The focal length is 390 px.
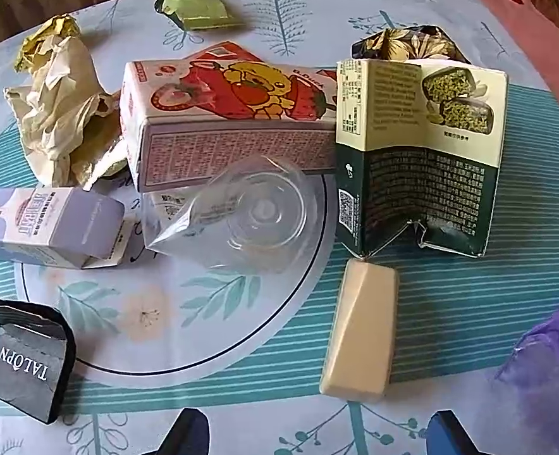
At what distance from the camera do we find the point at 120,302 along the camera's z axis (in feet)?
0.629

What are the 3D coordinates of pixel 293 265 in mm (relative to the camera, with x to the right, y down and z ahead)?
(7, 20, 199)

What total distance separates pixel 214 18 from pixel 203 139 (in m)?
0.206

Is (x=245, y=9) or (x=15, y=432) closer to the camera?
(x=15, y=432)

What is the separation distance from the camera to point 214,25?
0.298 m

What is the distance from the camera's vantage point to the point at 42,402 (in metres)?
0.155

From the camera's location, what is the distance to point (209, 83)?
159mm

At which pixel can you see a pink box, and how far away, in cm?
(230, 121), 15.1 cm

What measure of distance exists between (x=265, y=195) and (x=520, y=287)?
0.497 feet

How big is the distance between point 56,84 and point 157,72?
90 millimetres

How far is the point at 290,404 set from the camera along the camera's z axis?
6.44 inches

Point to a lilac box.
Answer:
[47,226]

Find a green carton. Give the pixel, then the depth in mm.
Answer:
(420, 159), 176 mm

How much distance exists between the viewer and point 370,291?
143mm

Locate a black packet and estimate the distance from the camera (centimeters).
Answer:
[24,362], 16.7 centimeters

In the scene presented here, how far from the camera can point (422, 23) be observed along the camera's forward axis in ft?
1.084

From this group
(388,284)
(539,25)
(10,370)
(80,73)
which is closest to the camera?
(388,284)

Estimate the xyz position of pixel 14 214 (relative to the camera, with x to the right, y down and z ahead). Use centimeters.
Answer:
(-14.8, -1.7, 18.2)

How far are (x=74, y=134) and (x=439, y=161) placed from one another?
7.98 inches

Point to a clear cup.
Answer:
(255, 216)

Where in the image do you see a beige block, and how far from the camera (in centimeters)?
(361,330), 14.0 centimeters

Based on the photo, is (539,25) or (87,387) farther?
(539,25)

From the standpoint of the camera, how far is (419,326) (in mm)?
180
